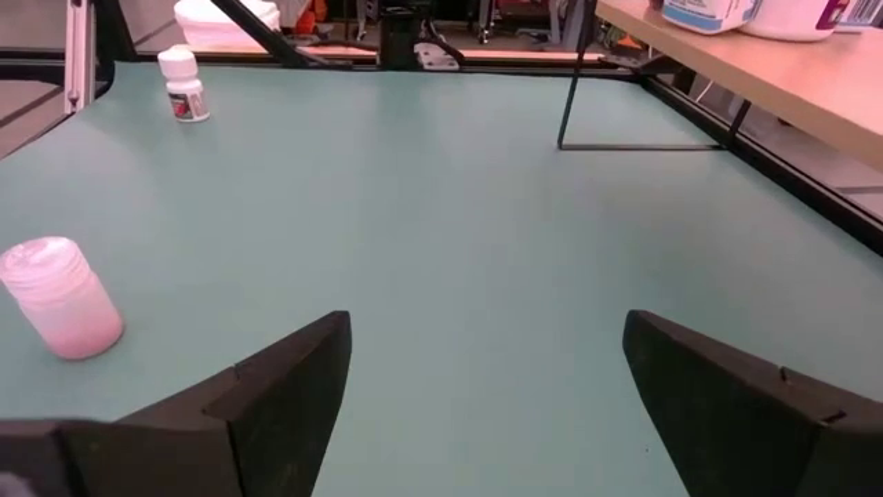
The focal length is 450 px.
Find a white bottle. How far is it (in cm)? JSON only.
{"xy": [180, 68], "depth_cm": 45.3}
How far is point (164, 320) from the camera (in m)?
0.262
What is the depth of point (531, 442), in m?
0.218
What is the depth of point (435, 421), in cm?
22.4
